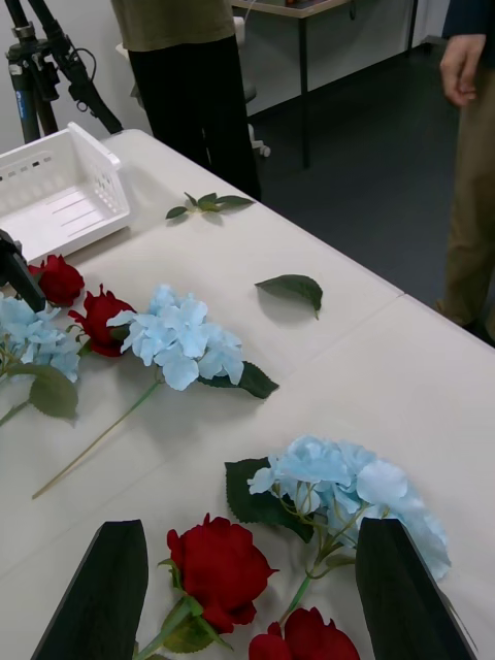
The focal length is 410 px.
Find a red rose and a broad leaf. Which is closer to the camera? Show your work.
Red rose: pixel (222, 567), depth ~ 30.2 cm
Broad leaf: pixel (239, 498), depth ~ 36.7 cm
Comparison: 30.2 < 36.7
Answer: red rose
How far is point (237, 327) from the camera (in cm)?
54.5
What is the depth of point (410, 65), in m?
2.96
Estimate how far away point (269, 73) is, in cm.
261.4
